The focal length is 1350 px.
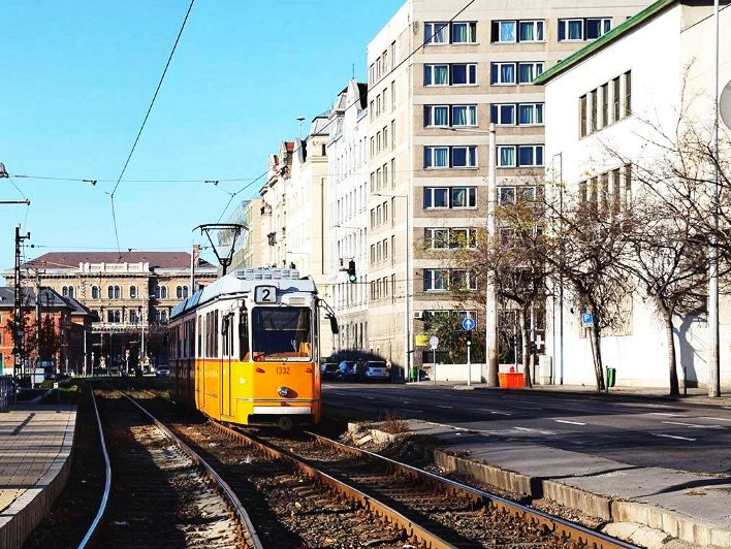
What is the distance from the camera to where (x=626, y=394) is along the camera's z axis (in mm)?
49171

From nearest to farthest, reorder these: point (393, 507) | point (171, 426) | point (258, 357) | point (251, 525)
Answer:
point (251, 525) < point (393, 507) < point (258, 357) < point (171, 426)

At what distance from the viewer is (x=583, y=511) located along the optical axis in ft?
46.6

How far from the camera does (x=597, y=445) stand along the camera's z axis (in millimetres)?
22255

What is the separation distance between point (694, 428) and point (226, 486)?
1211 cm

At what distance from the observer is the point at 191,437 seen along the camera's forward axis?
99.4 ft

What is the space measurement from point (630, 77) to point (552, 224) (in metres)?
8.50

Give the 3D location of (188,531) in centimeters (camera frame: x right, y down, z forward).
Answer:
(-177, 258, 1359)

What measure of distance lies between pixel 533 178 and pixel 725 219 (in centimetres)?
2737

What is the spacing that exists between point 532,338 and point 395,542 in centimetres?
6100

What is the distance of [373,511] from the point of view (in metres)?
14.8

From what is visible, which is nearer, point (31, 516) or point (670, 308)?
point (31, 516)

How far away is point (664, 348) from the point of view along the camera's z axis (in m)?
55.4

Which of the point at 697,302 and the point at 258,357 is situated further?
the point at 697,302

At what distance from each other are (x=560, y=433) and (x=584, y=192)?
2891 centimetres

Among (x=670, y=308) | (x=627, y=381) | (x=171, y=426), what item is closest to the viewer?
(x=171, y=426)

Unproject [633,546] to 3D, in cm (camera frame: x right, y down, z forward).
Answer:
(221, 224, 1112)

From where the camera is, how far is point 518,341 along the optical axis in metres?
79.3

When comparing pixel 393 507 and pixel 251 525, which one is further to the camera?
pixel 393 507

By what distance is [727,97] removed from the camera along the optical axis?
42.5 feet

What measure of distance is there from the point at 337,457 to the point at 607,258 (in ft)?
94.6

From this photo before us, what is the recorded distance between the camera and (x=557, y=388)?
60.1 m

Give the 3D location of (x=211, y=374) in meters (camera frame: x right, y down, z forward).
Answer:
(-3.56, 2.30, 31.24)
